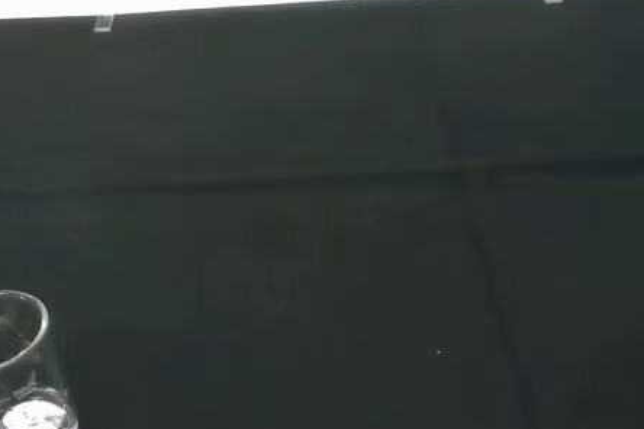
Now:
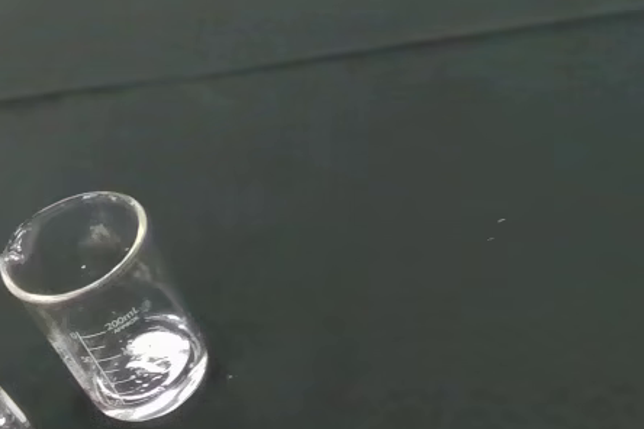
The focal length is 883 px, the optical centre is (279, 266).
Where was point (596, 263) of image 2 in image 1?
[367, 357]
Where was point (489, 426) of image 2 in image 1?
out of view
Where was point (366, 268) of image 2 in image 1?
[203, 356]
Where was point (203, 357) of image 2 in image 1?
[75, 423]
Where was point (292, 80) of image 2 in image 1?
[143, 203]
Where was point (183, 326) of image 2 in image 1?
[59, 398]
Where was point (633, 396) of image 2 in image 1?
out of view
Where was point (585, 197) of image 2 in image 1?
[360, 310]
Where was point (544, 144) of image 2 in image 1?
[334, 269]
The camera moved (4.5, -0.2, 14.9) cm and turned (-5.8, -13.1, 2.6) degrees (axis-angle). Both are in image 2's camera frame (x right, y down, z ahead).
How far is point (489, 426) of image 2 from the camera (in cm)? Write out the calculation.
In image 1: out of view, so can't triangulate
Depth ≈ 38.7 cm
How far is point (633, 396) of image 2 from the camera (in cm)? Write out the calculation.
In image 1: out of view, so can't triangulate
Depth ≈ 38.1 cm
